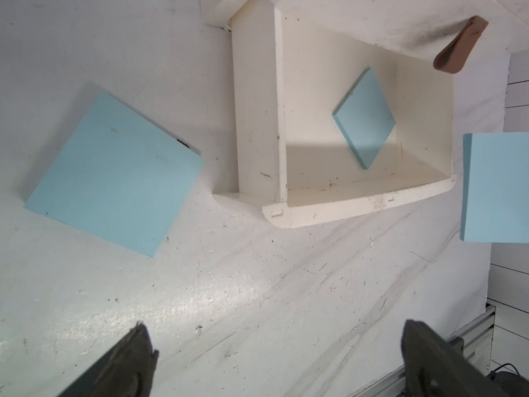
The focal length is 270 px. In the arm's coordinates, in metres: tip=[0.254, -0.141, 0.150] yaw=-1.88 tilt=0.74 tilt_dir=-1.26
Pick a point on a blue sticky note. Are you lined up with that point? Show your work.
Blue sticky note: pixel (113, 188)
Where the gripper would land if lowered vertically: (165, 244)
Error right in the picture ~ -0.032 m
Error up in the picture ~ 0.041 m
Picture right, in the arm's axes = (cos(yaw), sin(yaw)) = (cos(-1.88), sin(-1.88)) = (-0.304, -0.953)
Picture up, in the arm's axes = (-sin(yaw), cos(yaw)) = (0.953, -0.304)
Move = error right * picture right + error up * picture up = -0.032 * (-0.304, -0.953) + 0.041 * (0.953, -0.304) = (0.049, 0.018) m
Target = tip + move = (0.254, -0.141) + (0.049, 0.018) = (0.303, -0.123) m
Distance to move = sqrt(0.049**2 + 0.018**2) = 0.052 m
Lined up (within 0.02 m)? 0.052 >= 0.02, so no
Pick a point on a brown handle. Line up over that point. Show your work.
Brown handle: pixel (451, 58)
Where the gripper would land if lowered vertically: (165, 244)
Error right in the picture ~ 0.156 m
Error up in the picture ~ 0.123 m
Picture right, in the arm's axes = (cos(yaw), sin(yaw)) = (cos(-1.88), sin(-1.88)) = (-0.304, -0.953)
Picture up, in the arm's axes = (-sin(yaw), cos(yaw)) = (0.953, -0.304)
Move = error right * picture right + error up * picture up = 0.156 * (-0.304, -0.953) + 0.123 * (0.953, -0.304) = (0.070, -0.186) m
Target = tip + move = (0.254, -0.141) + (0.070, -0.186) = (0.324, -0.327) m
Distance to move = sqrt(0.070**2 + (-0.186)**2) = 0.199 m
Lined up to begin with (within 0.02 m)? 0.199 >= 0.02, so no
